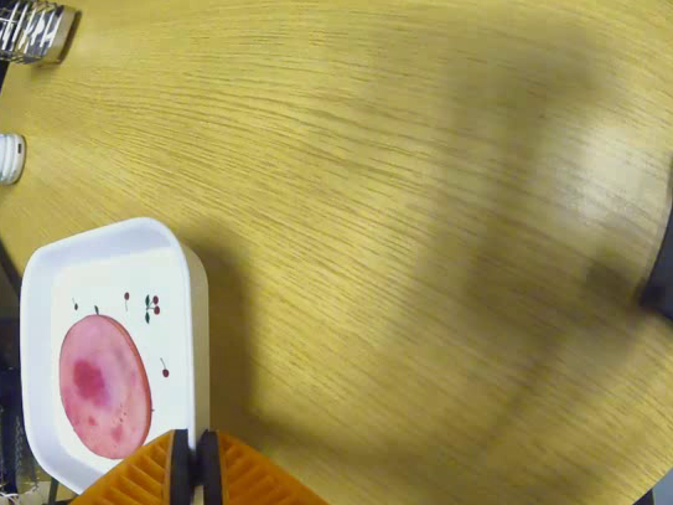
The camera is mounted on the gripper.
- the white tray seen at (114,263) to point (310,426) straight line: 5 inches.
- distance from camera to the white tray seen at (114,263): 7 inches.
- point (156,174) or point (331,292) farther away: Point (156,174).
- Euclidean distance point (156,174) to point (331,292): 6 inches.
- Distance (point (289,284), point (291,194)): 2 inches.
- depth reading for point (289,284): 7 inches.
